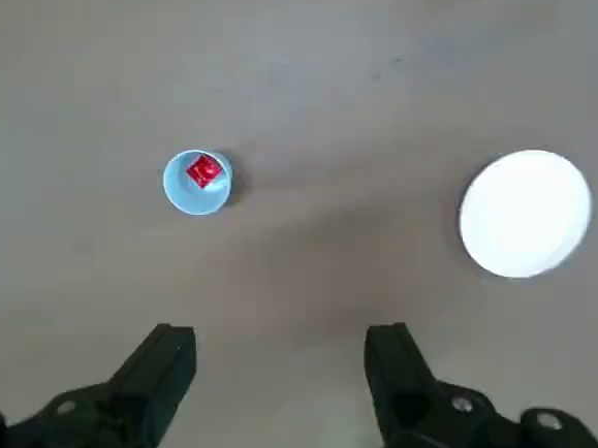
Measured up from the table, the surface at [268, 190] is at 0 mm.
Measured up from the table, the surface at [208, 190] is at 49 mm.
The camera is 541 mm above the table.
